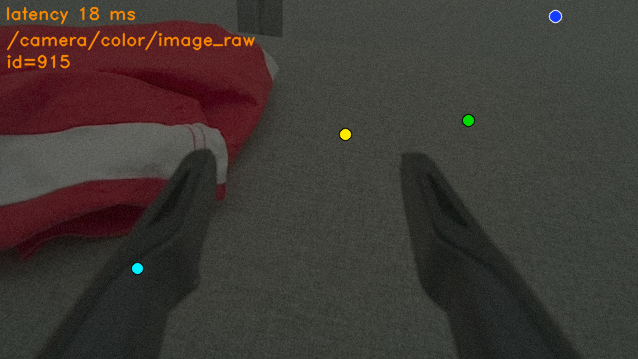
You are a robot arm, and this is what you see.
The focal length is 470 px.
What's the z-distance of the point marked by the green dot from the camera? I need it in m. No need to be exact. approx. 0.34m
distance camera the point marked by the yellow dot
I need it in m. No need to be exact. approx. 0.31m
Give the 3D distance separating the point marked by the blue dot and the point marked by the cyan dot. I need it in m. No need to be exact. approx. 0.76m
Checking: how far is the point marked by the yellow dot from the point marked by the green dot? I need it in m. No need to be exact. approx. 0.09m
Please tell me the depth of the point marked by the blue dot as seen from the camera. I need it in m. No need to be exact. approx. 0.69m
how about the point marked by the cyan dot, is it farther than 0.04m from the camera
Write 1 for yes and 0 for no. 1
